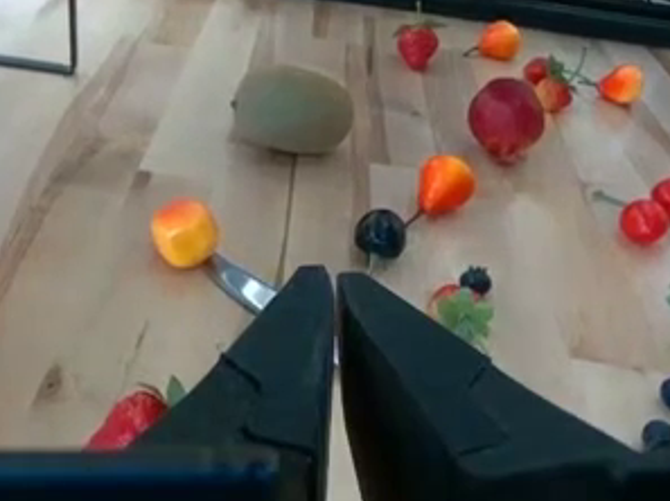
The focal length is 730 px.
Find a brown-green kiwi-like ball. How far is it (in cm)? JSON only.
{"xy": [294, 104], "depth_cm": 42.4}
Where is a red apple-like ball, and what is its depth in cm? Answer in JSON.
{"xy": [504, 111], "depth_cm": 45.1}
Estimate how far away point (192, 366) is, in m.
0.295
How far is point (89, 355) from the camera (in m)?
0.295
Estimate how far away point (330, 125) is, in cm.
43.0
